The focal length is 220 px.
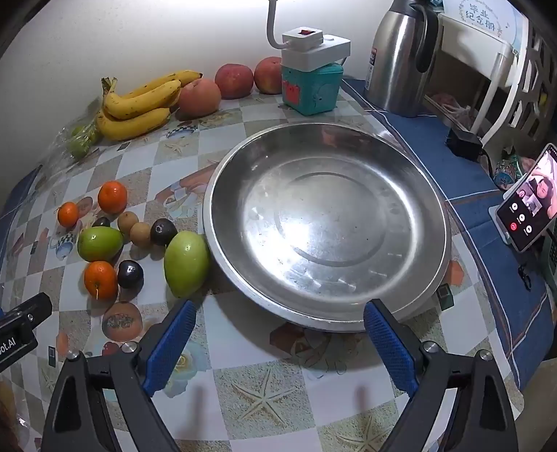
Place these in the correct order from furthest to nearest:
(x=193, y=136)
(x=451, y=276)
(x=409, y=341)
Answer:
(x=193, y=136) > (x=451, y=276) > (x=409, y=341)

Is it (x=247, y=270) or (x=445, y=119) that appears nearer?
(x=247, y=270)

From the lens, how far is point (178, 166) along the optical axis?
0.853 ft

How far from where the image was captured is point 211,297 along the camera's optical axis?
0.172 metres

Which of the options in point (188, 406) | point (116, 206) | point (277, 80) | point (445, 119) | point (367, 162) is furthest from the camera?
point (445, 119)

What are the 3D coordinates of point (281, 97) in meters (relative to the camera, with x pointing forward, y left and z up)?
(0.367, -0.005, 0.241)

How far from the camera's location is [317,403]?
12.4cm

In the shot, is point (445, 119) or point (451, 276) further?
point (445, 119)

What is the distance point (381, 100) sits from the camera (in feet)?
1.156

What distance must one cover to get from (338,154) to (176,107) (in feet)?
1.058

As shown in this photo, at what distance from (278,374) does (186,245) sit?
0.121 meters

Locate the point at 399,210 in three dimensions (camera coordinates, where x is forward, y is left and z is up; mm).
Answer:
(220, -133, 19)

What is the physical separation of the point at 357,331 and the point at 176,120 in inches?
16.01

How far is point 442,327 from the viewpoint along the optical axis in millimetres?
148

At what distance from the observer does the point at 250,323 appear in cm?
16.1

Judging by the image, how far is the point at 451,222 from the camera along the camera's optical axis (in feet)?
0.693

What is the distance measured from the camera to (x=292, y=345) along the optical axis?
0.151 m

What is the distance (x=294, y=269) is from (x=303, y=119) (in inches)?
9.58

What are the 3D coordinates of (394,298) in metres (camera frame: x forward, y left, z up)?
(0.156, -0.094, -0.058)

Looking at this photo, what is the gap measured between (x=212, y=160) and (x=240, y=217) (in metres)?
0.103

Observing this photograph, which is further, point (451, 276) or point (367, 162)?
point (367, 162)

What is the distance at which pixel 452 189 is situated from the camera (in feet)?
0.798

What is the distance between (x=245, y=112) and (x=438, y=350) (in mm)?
376
